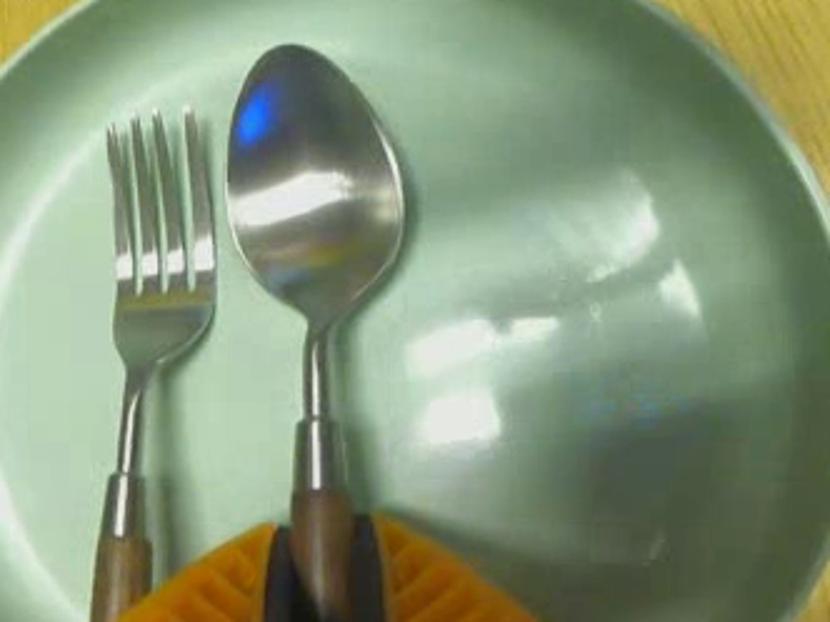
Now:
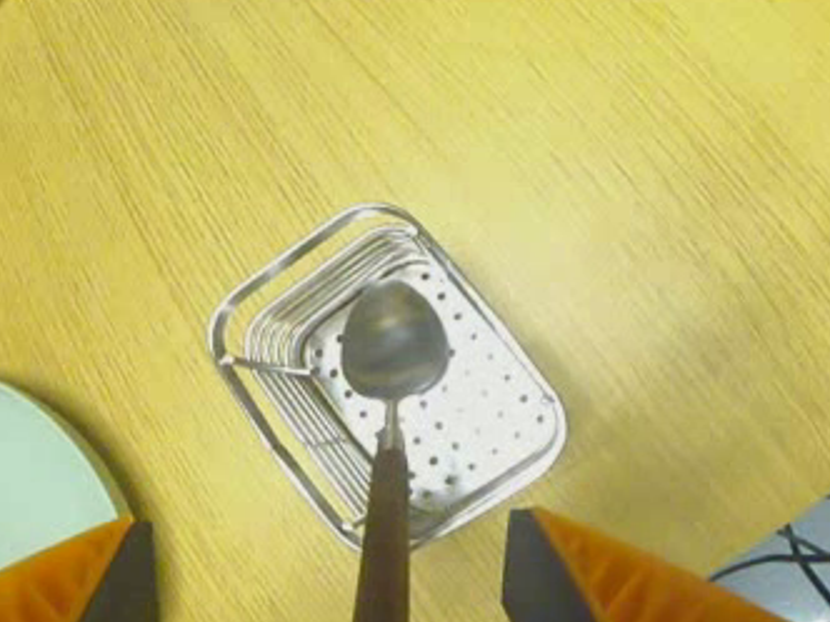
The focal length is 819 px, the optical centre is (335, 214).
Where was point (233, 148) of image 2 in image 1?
out of view
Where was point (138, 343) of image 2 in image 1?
[824, 19]
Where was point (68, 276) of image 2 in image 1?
out of view
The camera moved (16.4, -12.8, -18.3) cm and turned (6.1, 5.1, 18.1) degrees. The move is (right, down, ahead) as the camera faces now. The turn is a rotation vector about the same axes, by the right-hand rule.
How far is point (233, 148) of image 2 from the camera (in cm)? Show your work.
In image 1: out of view, so can't triangulate
Depth ~ 37.4 cm
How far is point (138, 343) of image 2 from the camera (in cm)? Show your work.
In image 1: (824, 19)
Lens distortion: too large to triangulate
Depth ~ 35.3 cm
